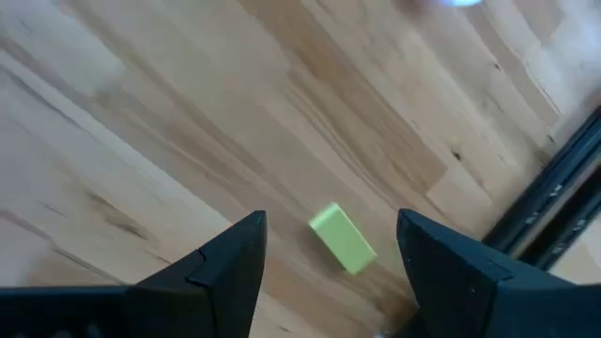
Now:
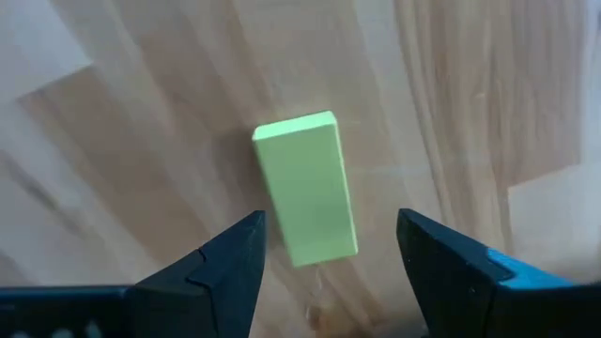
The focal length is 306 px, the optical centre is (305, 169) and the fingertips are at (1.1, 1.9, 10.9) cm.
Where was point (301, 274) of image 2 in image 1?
[358, 281]
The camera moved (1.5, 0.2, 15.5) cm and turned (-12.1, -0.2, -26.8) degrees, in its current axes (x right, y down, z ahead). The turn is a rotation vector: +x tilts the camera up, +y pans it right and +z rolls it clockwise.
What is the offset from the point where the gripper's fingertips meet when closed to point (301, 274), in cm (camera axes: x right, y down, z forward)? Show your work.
Same point in image 1: (358, 281)
Lens distortion: small
Corrected for the turn = (358, 281) rotated by (12.1, 0.2, 26.8) degrees = (317, 225)
Parallax in y = 225 − 274 = -49 px
Pixels from centre = 225 − 169 = 56 px
Depth = (focal length × move down − pixels from centre × move ahead) / parallax = (306 × 0.2 − 56 × 15.5) / (-49) = (61.2 − 868) / (-49) = -806.8 / (-49) = 16.5 cm
Right of the camera = (x − centre x) × depth / focal length = (301 − 305) × 16.5 / 306 = -0.2 cm
Down from the camera = (y − centre y) × depth / focal length = (274 − 169) × 16.5 / 306 = 5.7 cm
From the fingertips = (right, down, depth) − fingertips = (-0.2, 5.7, 16.5) − (1.1, 1.9, 10.9) = (-1.3, 3.8, 5.6) cm
Between the fingers? no
